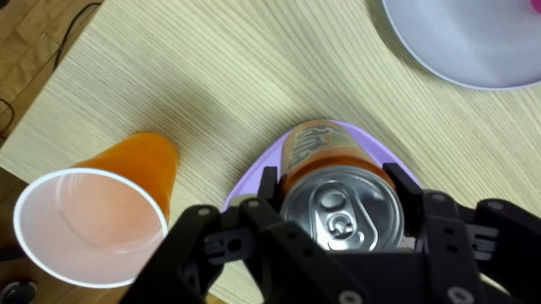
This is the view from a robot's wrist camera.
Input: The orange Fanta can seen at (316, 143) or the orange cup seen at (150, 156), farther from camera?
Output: the orange cup
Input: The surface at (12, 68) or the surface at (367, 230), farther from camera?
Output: the surface at (12, 68)
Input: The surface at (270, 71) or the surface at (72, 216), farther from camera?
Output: the surface at (270, 71)
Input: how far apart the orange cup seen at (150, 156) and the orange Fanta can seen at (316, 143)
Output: about 0.147 m
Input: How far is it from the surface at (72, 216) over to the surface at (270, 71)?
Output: about 0.201 m
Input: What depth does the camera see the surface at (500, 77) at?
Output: about 0.292 m
